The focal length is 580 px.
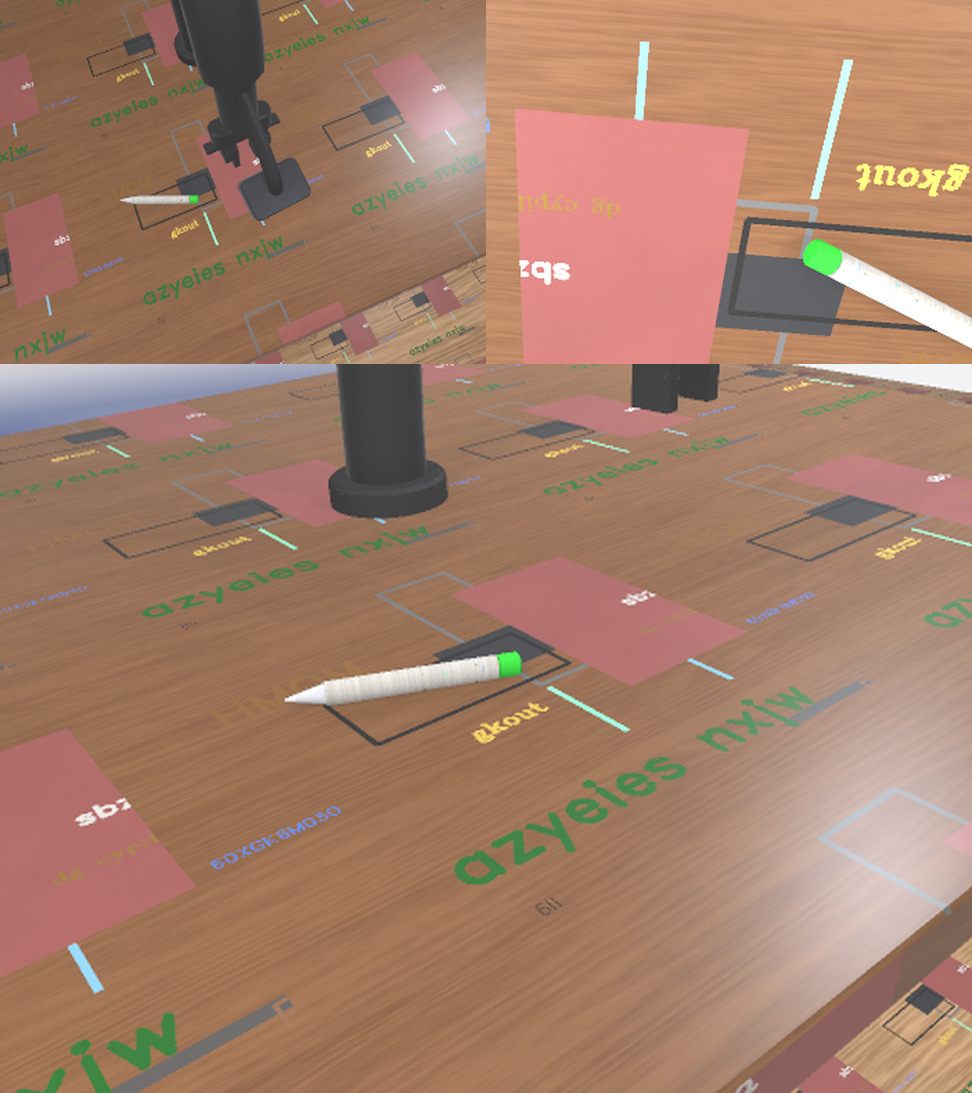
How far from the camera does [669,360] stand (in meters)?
0.27

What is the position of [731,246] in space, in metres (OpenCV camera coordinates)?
(0.001, 0.028, 0.246)

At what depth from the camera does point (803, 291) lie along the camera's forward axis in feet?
0.85

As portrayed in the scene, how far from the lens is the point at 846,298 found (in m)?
0.26

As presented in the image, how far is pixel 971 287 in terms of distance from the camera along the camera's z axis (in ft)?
0.87

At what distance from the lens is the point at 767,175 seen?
0.765 ft

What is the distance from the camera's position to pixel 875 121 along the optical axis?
228mm

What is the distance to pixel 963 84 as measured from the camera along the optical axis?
0.23 meters

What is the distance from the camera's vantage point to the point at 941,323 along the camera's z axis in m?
0.26

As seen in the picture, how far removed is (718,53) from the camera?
0.693 feet
